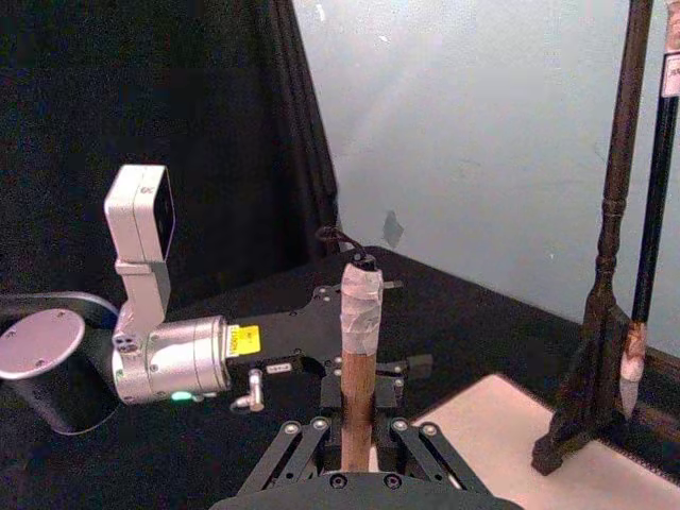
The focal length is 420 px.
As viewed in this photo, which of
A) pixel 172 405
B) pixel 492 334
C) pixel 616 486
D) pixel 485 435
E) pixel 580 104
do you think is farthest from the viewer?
pixel 492 334

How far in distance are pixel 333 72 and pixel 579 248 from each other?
54.9 centimetres

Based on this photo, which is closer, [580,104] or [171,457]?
[171,457]

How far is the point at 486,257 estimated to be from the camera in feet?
1.966

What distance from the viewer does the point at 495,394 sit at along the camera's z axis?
0.409 meters

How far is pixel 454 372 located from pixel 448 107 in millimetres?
352

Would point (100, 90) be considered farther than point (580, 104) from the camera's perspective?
Yes

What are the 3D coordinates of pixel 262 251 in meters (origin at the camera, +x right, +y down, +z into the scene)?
(-0.167, -0.009, 0.940)

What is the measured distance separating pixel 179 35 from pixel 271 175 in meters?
0.314

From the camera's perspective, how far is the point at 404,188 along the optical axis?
717mm

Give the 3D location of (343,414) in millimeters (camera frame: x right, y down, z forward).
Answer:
(2, 56, 147)

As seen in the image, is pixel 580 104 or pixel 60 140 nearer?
pixel 580 104

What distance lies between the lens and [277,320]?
0.325m

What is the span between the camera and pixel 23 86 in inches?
26.63

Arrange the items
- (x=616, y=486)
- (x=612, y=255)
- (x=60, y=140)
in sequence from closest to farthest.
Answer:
(x=612, y=255) < (x=616, y=486) < (x=60, y=140)

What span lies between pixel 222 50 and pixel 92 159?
0.322 metres

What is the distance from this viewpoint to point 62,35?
688 mm

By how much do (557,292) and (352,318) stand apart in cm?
46.3

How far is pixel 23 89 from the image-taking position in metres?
0.677

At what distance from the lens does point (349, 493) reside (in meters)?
0.092

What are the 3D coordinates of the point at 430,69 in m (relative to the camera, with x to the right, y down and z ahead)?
(0.130, -0.258, 0.578)

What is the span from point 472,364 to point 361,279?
0.380 metres

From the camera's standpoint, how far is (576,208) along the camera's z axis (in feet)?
1.499
